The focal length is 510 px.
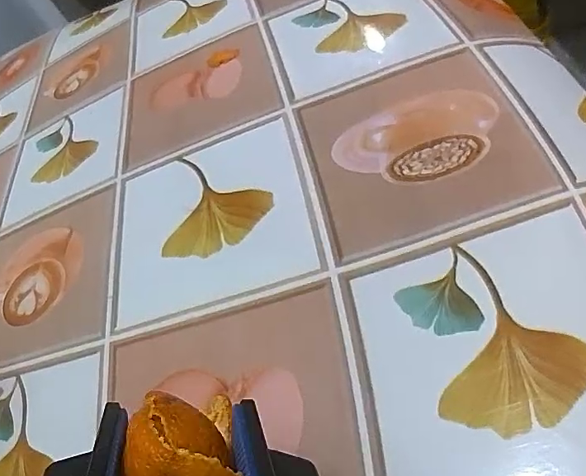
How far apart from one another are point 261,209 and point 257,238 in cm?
1.5

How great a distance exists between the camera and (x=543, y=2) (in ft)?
2.63

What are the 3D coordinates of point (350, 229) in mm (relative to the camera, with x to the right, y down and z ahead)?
(22, -3, 193)

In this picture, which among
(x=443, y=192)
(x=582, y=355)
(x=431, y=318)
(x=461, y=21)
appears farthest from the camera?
(x=461, y=21)

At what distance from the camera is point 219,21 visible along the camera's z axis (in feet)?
1.06

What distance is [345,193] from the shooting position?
0.20 meters

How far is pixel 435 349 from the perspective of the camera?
0.508ft

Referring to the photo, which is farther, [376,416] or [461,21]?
[461,21]

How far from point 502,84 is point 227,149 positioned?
13.4 cm

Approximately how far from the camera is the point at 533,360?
141 mm

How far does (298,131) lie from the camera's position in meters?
0.23

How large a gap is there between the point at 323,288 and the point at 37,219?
0.18 metres

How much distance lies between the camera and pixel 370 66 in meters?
0.24

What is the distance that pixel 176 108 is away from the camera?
280 mm

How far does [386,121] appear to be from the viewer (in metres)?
0.22

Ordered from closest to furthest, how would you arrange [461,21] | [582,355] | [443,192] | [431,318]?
[582,355] < [431,318] < [443,192] < [461,21]

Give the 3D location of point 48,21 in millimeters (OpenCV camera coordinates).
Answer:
(-510, -497, 960)

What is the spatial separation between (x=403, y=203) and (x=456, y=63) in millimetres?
86

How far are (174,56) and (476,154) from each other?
8.36 inches

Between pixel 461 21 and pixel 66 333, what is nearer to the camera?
pixel 66 333

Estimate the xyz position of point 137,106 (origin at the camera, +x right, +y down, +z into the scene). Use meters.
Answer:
(-0.093, -0.083, 0.297)

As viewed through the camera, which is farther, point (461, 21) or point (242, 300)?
point (461, 21)
